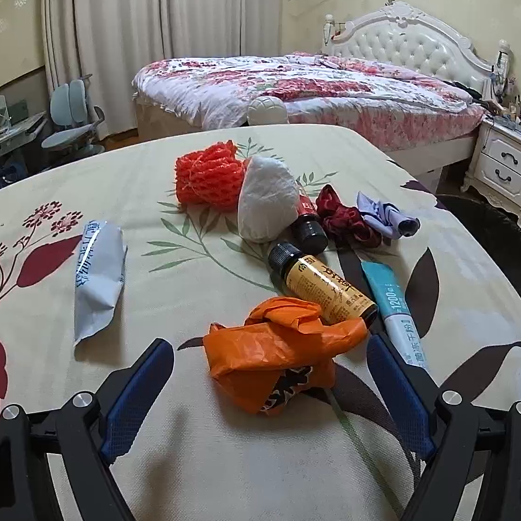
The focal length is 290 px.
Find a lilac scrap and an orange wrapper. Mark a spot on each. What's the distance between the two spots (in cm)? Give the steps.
Lilac scrap: pixel (380, 215), depth ≈ 19.3 cm
Orange wrapper: pixel (282, 354), depth ≈ 10.6 cm
Gap across the image ≈ 10.3 cm
Depth gap = 19.3 − 10.6 = 8.7 cm
Distance = √(gap across the image² + depth gap²) = √(10.3² + 8.7²) = 13.5 cm
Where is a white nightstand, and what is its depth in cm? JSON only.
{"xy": [504, 179], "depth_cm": 126.8}
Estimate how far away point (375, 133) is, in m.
0.847
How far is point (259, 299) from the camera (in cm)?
16.8
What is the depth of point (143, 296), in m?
0.169
